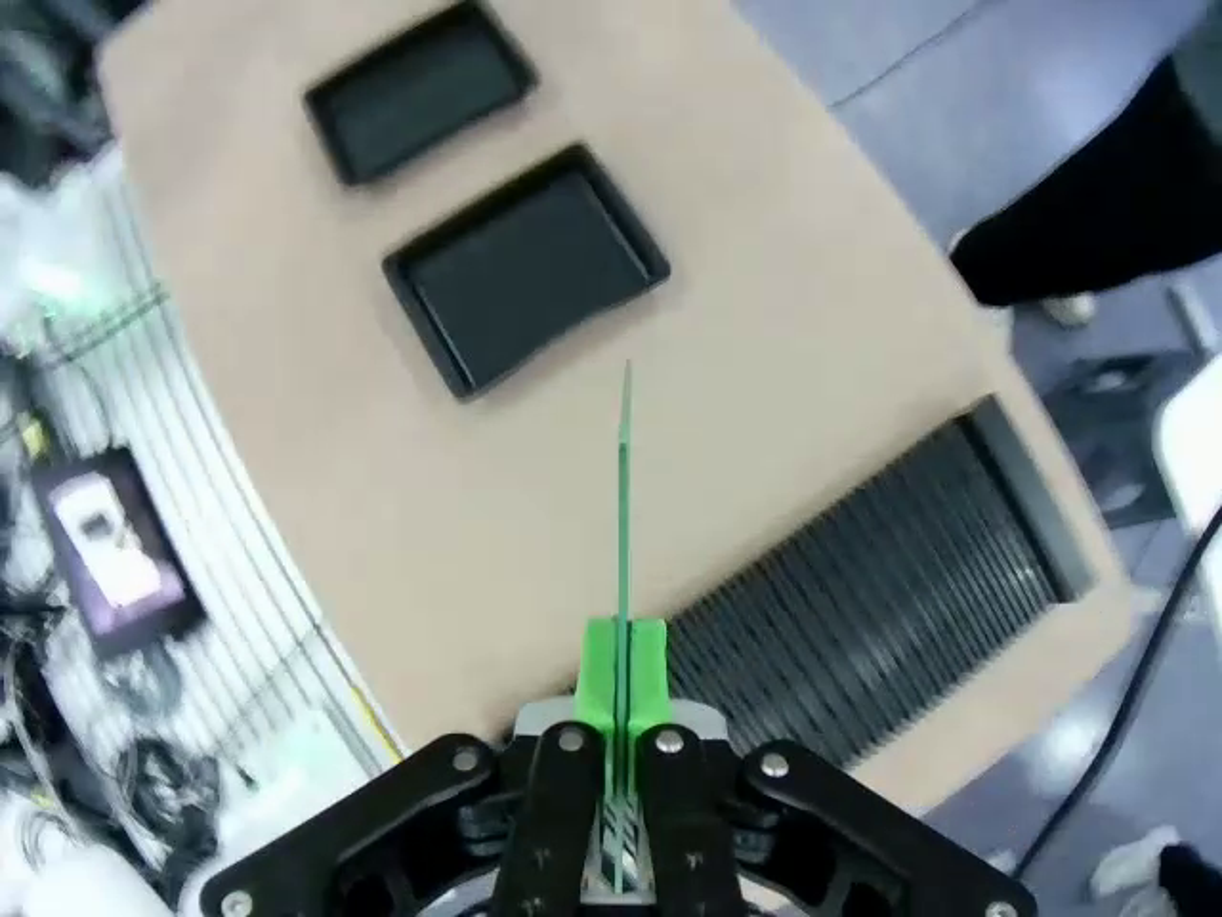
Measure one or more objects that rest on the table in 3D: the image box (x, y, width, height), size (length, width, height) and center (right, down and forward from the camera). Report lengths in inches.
1. black slotted rack: [668, 401, 422, 365]; [12.4, 7.0, 1.8]; [8.1, 4.5, 18.8] in
2. black plastic tray: [384, 145, 286, 252]; [7.5, 5.4, 0.9]; [-2.7, -6.0, 20.5] in

